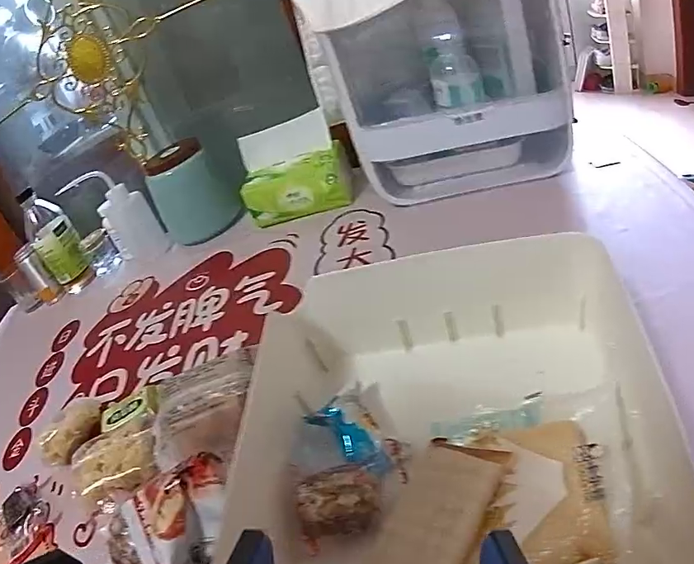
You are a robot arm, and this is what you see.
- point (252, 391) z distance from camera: 31 centimeters.
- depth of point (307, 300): 39 centimeters.
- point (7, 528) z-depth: 40 centimeters.
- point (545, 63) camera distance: 49 centimeters.
